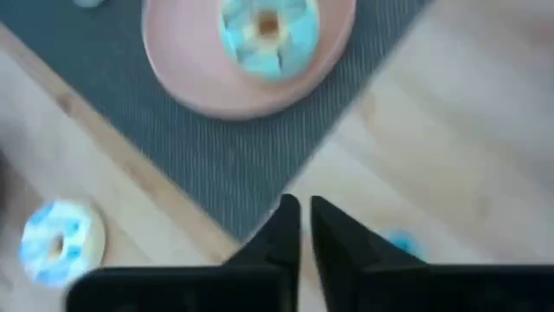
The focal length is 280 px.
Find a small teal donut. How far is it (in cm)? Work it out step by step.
Pixel: (268, 27)
Edges: (222, 41), (318, 41)
Span in pixels = 318 - 222 = 96 px
Actual span ~ 7.8 cm
Depth = focal length * actual span / span in pixels = 280 * 7.8 / 96 = 22.8 cm
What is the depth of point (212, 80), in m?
0.266
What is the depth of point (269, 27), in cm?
22.3
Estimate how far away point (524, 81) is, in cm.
21.6
